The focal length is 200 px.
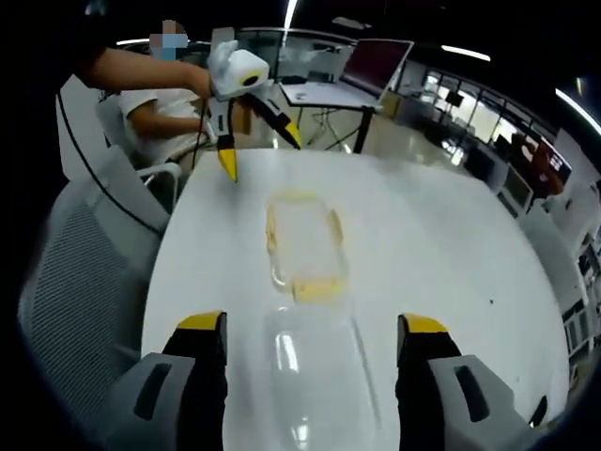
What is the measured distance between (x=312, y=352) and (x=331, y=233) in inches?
7.29

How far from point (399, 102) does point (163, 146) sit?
4.862 meters

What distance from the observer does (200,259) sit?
25.2cm

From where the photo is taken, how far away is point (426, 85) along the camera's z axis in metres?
3.393

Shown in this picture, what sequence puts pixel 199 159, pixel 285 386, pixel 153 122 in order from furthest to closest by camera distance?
pixel 153 122, pixel 199 159, pixel 285 386

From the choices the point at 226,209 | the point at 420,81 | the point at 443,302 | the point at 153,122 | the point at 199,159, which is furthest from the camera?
the point at 420,81

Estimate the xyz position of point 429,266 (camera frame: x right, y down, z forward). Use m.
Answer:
(0.211, 0.066, 0.297)

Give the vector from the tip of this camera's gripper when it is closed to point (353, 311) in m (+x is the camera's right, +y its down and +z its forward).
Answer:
(0.046, 0.050, 0.106)

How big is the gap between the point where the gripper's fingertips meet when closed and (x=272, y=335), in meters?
0.112

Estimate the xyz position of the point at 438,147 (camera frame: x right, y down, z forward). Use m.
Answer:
(2.801, -1.768, 3.387)

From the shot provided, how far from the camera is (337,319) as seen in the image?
22.4 cm

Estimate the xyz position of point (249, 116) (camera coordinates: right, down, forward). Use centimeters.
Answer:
(-59.5, -111.8, 170.5)

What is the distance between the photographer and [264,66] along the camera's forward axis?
19.1 centimetres

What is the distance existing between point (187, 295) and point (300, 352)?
0.520 ft

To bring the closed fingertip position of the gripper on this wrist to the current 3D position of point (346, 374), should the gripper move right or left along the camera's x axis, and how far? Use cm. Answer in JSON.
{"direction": "right", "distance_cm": 3.1}

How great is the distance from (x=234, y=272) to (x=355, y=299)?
164 mm

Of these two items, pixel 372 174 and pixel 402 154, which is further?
pixel 402 154

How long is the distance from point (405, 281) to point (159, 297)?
35.7 cm

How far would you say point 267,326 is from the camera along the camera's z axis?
0.682 ft

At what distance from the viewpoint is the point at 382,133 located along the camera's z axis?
3018 mm

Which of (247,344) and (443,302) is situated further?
(443,302)

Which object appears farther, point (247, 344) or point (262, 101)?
point (262, 101)

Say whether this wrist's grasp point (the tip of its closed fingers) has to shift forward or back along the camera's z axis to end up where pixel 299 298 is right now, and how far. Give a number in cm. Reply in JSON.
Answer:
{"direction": "forward", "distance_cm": 11.0}

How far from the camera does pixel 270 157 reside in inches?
18.31

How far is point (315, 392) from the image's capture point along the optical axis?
161 mm

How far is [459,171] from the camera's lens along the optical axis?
2684 millimetres

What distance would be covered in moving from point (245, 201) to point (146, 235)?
0.190 m
